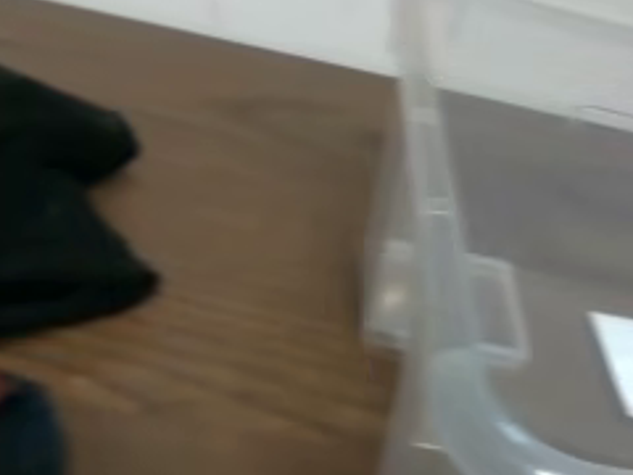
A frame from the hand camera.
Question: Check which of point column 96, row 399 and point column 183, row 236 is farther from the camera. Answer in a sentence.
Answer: For point column 96, row 399 versus point column 183, row 236, the deeper object is point column 183, row 236.

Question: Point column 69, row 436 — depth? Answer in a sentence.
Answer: Point column 69, row 436 sits 30.3 cm from the camera.

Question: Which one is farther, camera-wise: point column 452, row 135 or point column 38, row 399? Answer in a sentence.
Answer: Checking point column 452, row 135 against point column 38, row 399, the farther from the camera turns out to be point column 452, row 135.

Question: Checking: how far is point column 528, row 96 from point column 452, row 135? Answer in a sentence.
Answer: As the crow flies, point column 528, row 96 to point column 452, row 135 is 3.9 cm.

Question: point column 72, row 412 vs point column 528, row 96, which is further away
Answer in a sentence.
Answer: Checking point column 72, row 412 against point column 528, row 96, the farther from the camera turns out to be point column 528, row 96.

